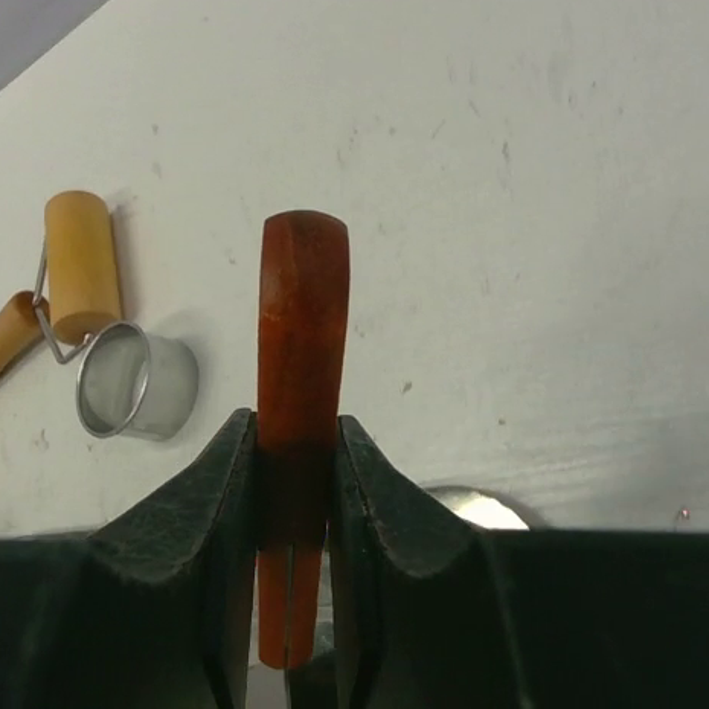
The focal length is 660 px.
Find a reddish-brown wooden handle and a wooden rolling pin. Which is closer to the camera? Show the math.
Reddish-brown wooden handle: at (305, 235), depth ~ 10.4 cm
Wooden rolling pin: at (86, 311), depth ~ 38.0 cm
Comparison: 10.4 < 38.0
Answer: reddish-brown wooden handle
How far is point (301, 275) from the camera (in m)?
0.102
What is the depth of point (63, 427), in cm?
41.3
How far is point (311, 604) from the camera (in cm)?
13.8
